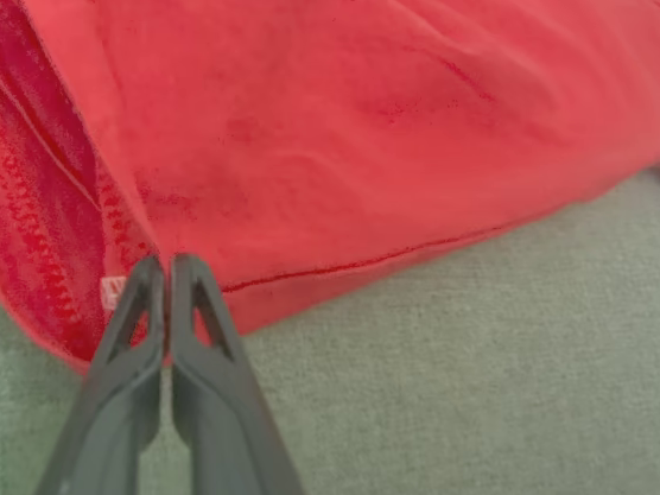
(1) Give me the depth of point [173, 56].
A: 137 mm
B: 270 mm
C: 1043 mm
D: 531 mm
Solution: A: 137 mm
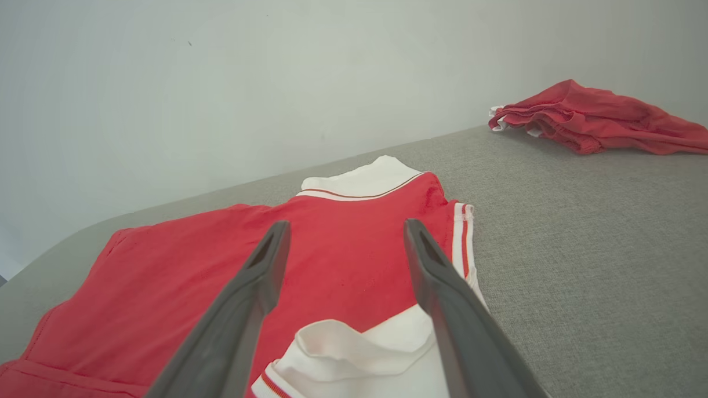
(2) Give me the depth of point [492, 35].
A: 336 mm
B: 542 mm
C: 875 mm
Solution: B: 542 mm
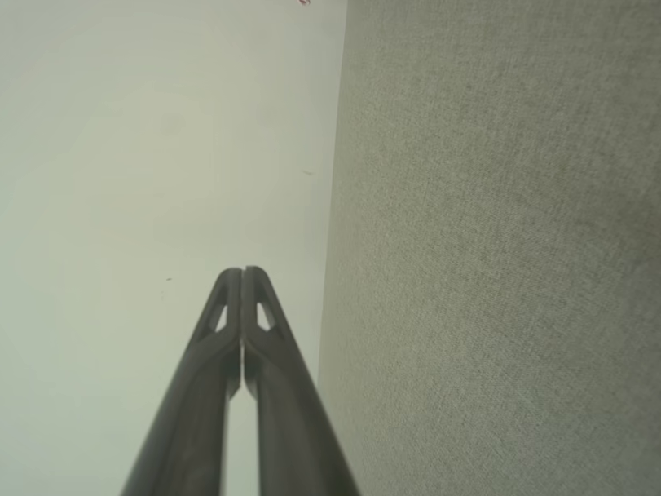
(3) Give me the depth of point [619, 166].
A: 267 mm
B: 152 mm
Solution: B: 152 mm
